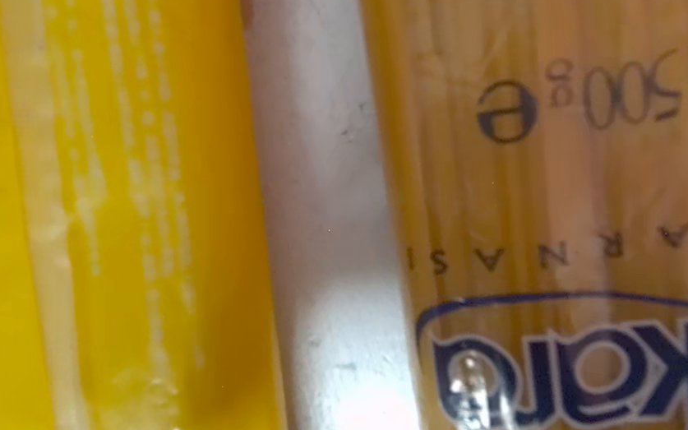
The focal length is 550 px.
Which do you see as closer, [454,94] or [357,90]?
[454,94]

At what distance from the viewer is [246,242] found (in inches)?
4.40

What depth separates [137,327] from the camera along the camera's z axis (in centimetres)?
11.0

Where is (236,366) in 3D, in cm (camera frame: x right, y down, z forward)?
(-2.1, 2.8, 11.4)

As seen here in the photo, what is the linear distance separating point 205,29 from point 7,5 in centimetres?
3.6

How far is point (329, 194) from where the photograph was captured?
12.4cm

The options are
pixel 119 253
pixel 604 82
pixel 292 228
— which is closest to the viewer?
pixel 604 82

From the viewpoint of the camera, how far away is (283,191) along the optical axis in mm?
126

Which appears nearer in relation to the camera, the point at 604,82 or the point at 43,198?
the point at 604,82

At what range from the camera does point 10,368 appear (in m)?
0.119

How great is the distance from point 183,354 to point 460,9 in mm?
79

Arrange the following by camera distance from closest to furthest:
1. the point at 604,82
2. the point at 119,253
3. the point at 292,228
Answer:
the point at 604,82, the point at 119,253, the point at 292,228

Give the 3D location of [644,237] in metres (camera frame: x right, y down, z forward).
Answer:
(0.049, 0.003, 0.087)

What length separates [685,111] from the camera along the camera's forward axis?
0.275ft

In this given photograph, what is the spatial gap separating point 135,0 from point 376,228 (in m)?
0.063

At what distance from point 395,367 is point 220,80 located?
7.0cm

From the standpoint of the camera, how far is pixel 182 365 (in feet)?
0.365

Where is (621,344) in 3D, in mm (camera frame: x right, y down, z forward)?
(46, 20, 90)

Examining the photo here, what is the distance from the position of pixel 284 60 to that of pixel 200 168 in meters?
0.031

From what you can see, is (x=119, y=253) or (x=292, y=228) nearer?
(x=119, y=253)

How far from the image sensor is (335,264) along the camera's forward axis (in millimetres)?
126

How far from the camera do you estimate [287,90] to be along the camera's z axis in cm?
12.1

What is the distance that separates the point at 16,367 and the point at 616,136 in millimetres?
122
